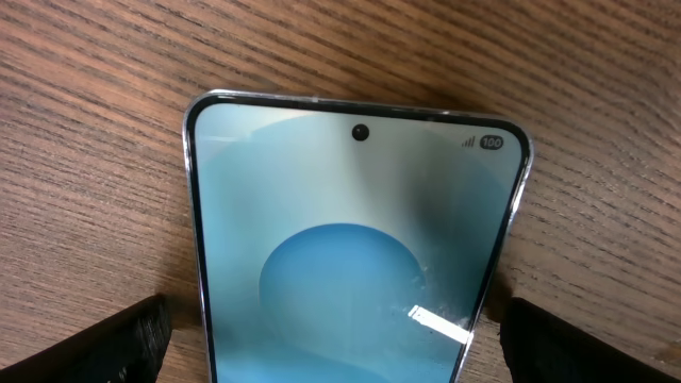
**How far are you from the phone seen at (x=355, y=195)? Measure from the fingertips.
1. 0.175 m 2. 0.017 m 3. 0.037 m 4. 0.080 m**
3. 0.037 m

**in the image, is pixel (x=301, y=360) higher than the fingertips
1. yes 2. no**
2. no

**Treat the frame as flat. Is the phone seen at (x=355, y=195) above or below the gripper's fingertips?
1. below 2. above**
2. above

